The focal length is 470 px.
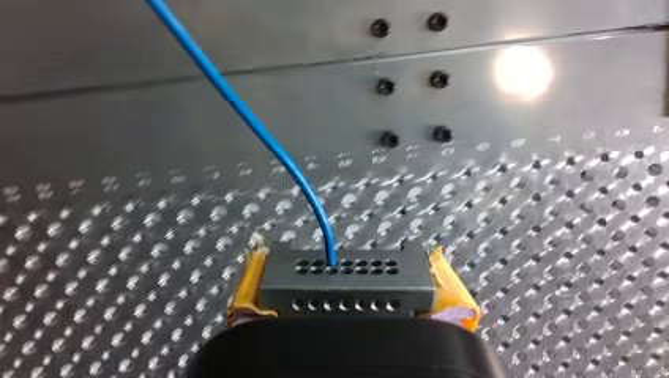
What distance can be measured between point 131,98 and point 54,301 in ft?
0.47

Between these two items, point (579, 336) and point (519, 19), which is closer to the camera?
point (519, 19)

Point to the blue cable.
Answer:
(261, 128)

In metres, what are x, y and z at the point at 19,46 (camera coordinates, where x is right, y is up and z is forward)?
(-0.173, 0.085, 0.259)

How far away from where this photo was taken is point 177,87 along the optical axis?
266 millimetres

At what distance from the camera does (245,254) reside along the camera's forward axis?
29.5 centimetres

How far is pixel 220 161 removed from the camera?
278 mm

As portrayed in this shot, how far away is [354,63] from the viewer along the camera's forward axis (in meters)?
0.26

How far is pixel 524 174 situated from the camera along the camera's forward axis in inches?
11.04

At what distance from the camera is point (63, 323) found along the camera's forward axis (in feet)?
1.01

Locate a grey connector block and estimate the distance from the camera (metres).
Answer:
(347,293), 0.108 metres

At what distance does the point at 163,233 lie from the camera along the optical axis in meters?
0.29

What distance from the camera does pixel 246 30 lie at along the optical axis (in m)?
0.26

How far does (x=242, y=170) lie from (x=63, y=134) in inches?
4.04

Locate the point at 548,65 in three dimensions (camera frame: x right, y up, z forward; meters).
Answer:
(0.116, 0.075, 0.262)

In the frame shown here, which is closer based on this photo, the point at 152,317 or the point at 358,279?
the point at 358,279

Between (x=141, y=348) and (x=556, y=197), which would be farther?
(x=141, y=348)

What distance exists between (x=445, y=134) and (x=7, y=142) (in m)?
0.25

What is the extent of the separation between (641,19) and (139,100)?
0.28 m
